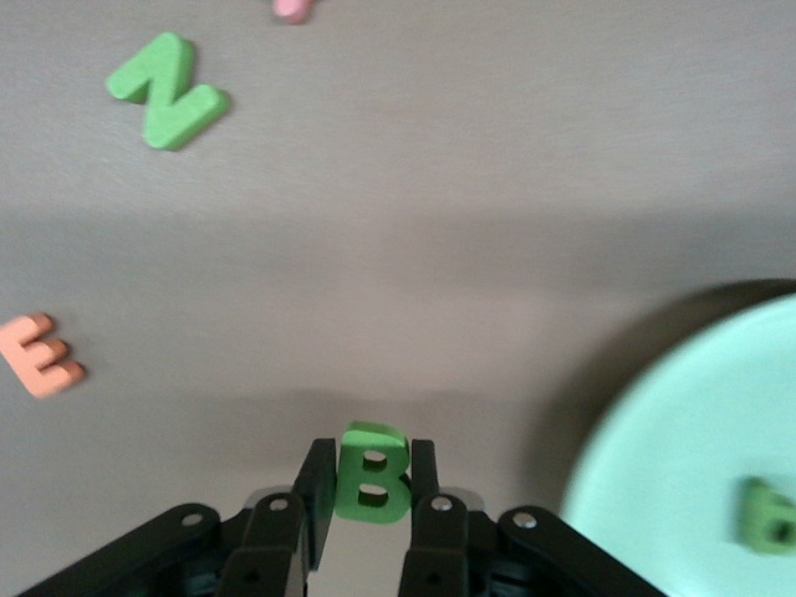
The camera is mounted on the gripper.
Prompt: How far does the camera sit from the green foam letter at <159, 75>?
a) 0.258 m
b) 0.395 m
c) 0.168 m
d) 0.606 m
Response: c

